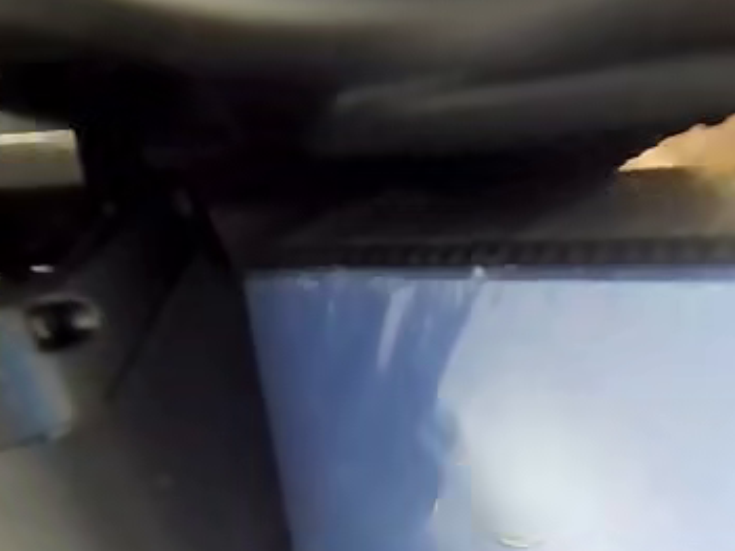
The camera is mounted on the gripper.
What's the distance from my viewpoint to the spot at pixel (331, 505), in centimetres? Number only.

8.4

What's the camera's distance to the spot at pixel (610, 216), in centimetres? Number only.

7.3

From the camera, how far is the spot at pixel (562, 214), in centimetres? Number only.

7.4

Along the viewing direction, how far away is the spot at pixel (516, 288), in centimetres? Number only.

6.8

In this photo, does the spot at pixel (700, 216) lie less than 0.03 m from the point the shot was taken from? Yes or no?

No.

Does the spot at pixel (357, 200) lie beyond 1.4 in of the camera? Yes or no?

Yes.

